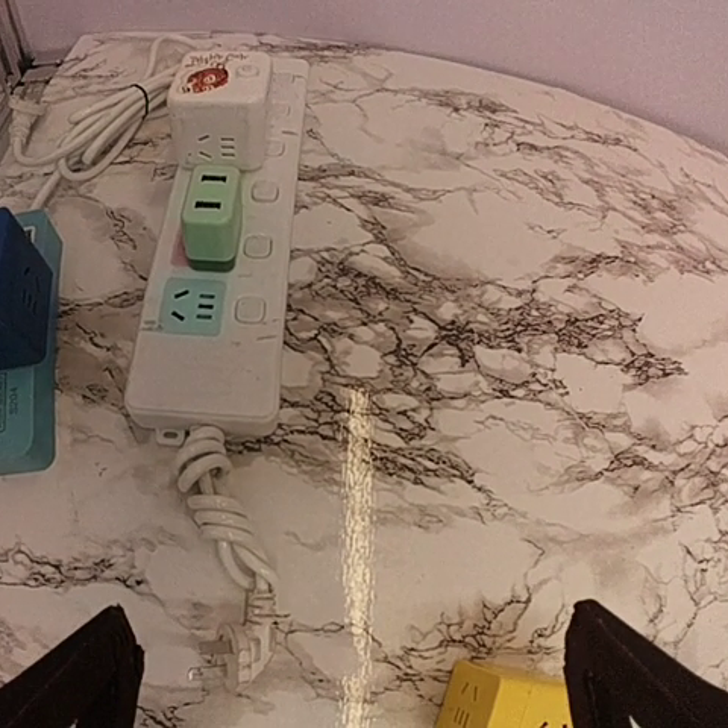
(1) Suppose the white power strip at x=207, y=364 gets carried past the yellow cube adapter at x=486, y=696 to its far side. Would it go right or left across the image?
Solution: right
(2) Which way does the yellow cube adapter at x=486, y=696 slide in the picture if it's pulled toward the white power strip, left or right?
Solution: left
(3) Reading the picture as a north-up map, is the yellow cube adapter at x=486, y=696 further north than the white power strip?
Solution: no
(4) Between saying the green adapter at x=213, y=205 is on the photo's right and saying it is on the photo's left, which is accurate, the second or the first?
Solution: the second
